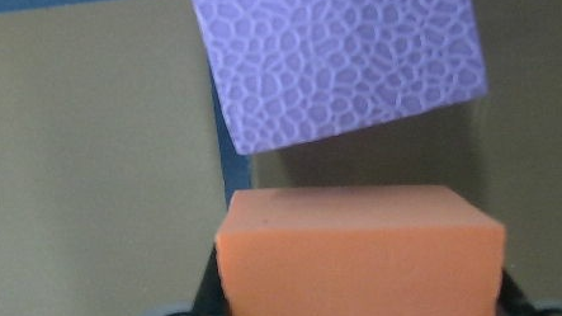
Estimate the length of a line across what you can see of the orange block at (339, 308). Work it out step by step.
Actual size: about 5.5 cm
Edges: (230, 308), (494, 308)
Size in the image = 494 - 230 = 264 px
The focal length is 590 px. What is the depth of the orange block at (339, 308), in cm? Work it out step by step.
Depth = focal length * actual size / size in the image = 590 * 5.5 / 264 = 12.3 cm
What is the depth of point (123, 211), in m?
0.208
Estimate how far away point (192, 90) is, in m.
0.199
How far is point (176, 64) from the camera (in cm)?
19.8
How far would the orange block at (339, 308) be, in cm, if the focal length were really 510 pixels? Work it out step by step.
Depth = focal length * actual size / size in the image = 510 * 5.5 / 264 = 10.6 cm
